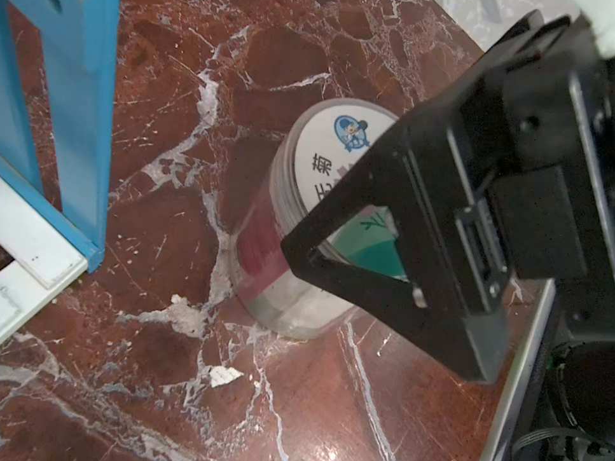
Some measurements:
Which object lies further away from the lens, the spot at (154, 376) or the spot at (299, 218)?
Answer:
The spot at (154, 376) is further away.
camera to the spot at (135, 135) distance pls
Round it.
Answer:
Its depth is about 24 cm.
whats closer to the camera the spot at (537, 259) or the spot at (66, 174)
Answer:
The nearer one is the spot at (537, 259).
If I'm looking through this camera, how far away is the spot at (502, 194)? Round it.
Answer:
About 10 cm from the camera.
